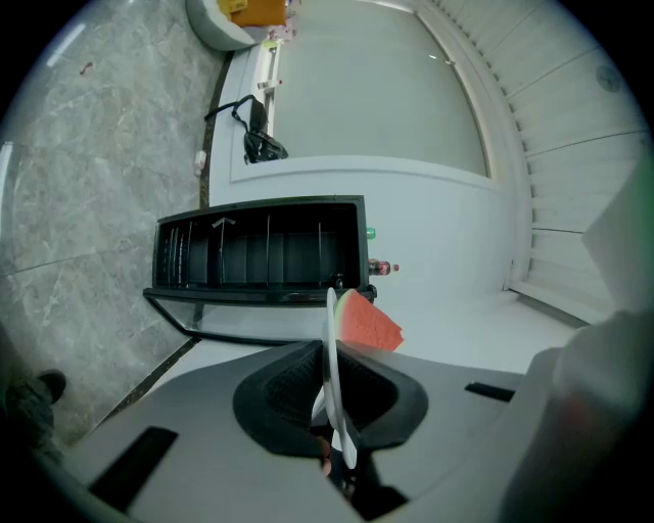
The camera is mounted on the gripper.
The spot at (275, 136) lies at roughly 962 mm from the camera.
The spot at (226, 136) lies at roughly 801 mm from the camera.
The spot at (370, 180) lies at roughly 886 mm from the camera.
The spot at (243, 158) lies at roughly 852 mm from the camera.
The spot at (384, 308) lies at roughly 935 mm from the camera.
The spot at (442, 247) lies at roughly 917 mm from the camera.
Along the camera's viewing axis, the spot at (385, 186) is 889 mm out.
